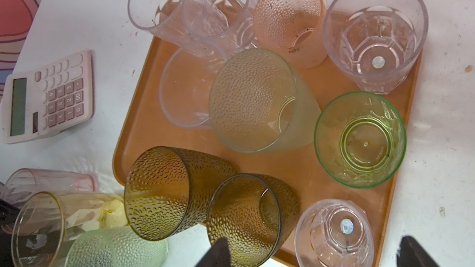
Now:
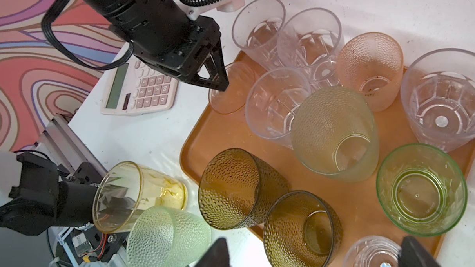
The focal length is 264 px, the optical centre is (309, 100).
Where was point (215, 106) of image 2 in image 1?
[140, 103]
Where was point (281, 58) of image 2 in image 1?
[194, 31]
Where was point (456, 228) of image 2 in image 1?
[406, 165]
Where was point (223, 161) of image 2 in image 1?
[148, 163]
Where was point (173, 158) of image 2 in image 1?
[107, 172]
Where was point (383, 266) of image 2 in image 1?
[344, 223]
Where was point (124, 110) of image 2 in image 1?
[35, 132]
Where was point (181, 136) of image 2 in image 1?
[110, 145]
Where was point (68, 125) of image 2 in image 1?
out of view
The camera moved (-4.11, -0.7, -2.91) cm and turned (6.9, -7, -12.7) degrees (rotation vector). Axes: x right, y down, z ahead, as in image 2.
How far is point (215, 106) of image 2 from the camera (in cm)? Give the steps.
Match in image 1: (140, 103)
Lens distortion: small
With the camera's turn undone = (140, 103) rotated by (-6.9, 7, 12.7) degrees = (182, 102)
Parallax in x = 182 - 215 = -33 px
Pixels from centre = 182 - 309 = -127 px
Depth = (focal length * move right - pixels from centre * move ahead) / parallax = (264 * (-4.11) - (-127) * (-2.91)) / (-33) = (-1085.04 - 369.57) / (-33) = -1454.61 / (-33) = 44.1 cm
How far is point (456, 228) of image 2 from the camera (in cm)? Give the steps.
Match in image 1: (406, 165)
Lens distortion: small, but non-square pixels can throw off triangulation
Depth by eye ~ 27.4 cm
